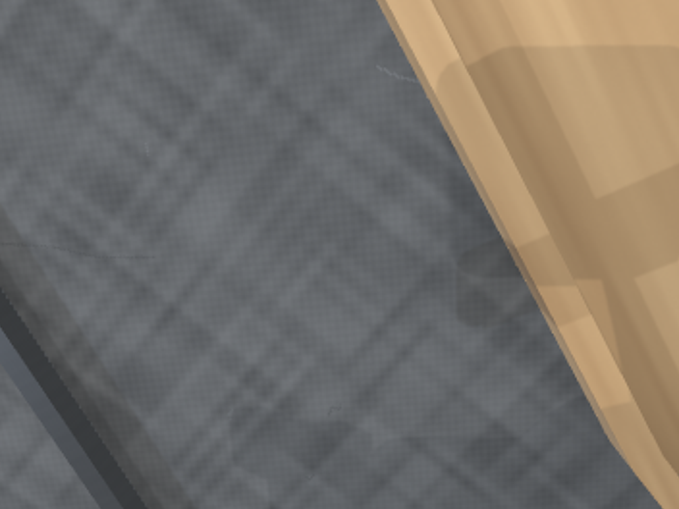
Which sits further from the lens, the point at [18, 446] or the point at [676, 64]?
Of the point at [676, 64] and the point at [18, 446], the more remote from the camera is the point at [18, 446].

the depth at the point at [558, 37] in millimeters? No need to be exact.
Seen from the camera, the point at [558, 37] lies at a depth of 121 mm.

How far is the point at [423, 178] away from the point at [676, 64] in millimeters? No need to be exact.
The distance from the point at [423, 178] to the point at [676, 64] is 50 mm.

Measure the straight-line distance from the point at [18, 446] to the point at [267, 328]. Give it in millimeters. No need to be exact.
In the real scene, the point at [18, 446] and the point at [267, 328] are separated by 65 mm, point to point.

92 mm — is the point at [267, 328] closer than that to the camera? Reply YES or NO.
NO.

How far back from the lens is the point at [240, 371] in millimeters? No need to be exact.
In this image, the depth of the point at [240, 371] is roughly 141 mm.

